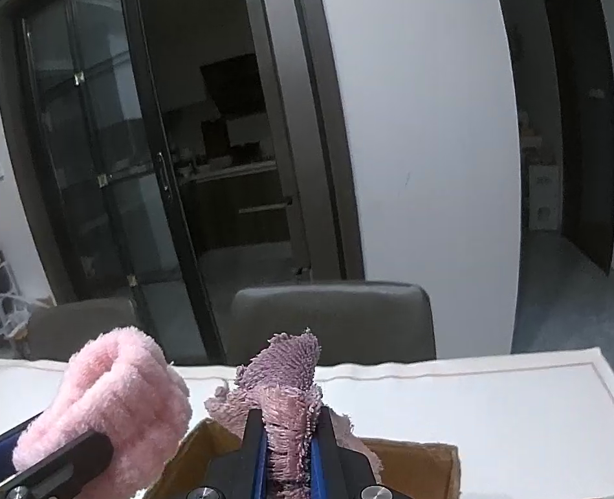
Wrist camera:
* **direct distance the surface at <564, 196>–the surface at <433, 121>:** 2.48 meters
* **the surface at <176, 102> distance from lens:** 3.47 meters
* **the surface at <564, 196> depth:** 2.92 meters
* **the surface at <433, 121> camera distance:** 1.22 meters
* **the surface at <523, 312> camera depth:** 1.99 meters
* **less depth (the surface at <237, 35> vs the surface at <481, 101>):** The surface at <481, 101>
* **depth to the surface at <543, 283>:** 2.26 meters
